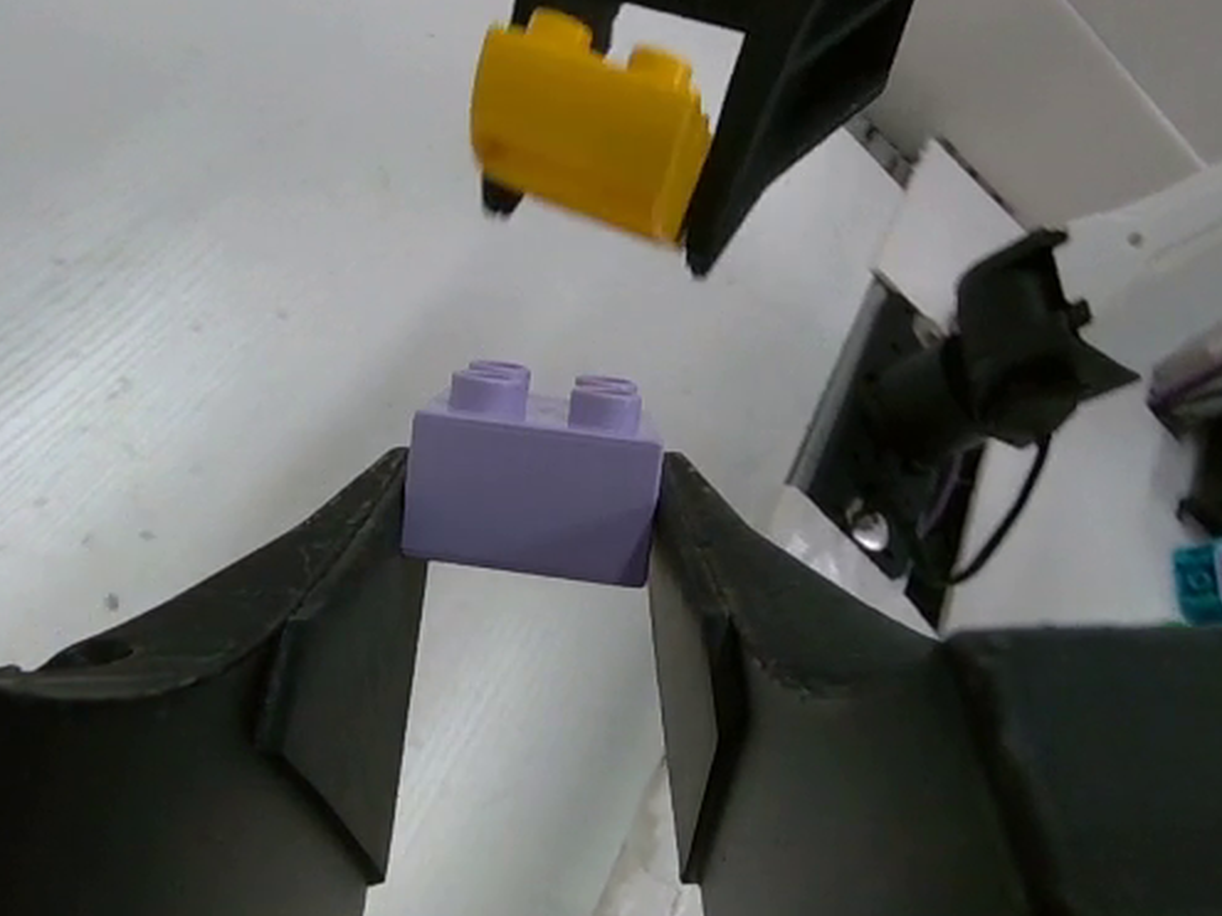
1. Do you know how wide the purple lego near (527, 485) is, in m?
0.031 meters.
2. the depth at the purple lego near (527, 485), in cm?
12.0 centimeters.
